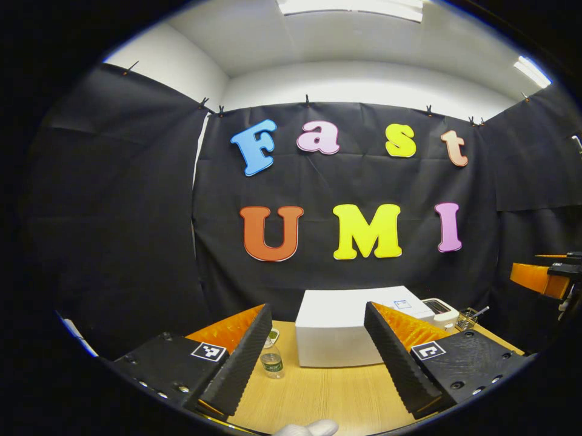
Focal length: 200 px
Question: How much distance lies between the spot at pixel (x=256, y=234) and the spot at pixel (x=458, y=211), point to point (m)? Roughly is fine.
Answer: Approximately 1.06 meters.

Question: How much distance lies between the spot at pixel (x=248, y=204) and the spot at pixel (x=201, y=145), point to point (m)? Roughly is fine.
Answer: Approximately 0.49 meters.

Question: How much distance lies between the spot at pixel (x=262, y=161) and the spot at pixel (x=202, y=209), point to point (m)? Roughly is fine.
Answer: Approximately 0.40 meters.

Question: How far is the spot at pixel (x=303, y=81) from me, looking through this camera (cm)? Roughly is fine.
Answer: Approximately 104 centimeters.

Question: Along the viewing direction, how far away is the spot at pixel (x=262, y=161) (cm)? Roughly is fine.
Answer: Approximately 94 centimeters.

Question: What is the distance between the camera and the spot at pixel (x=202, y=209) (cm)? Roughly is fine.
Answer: Approximately 89 centimeters.

